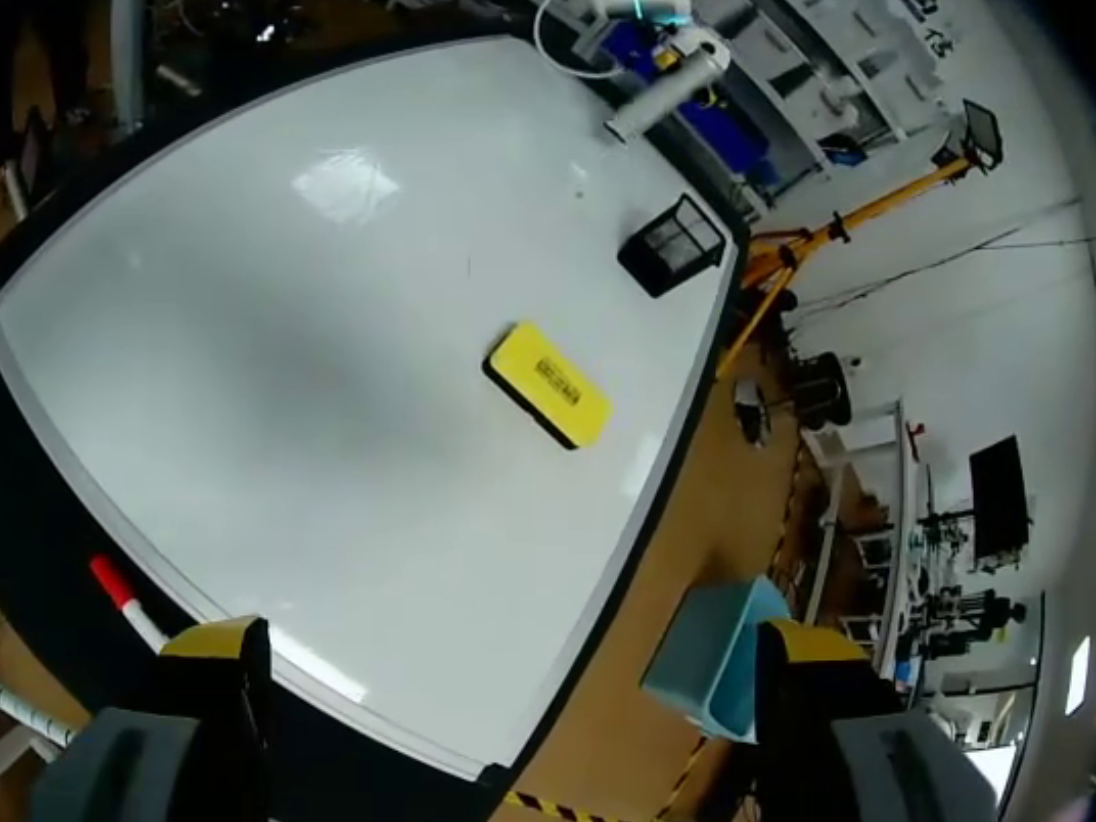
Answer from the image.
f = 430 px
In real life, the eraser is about 12 cm long.
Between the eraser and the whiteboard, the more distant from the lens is the eraser.
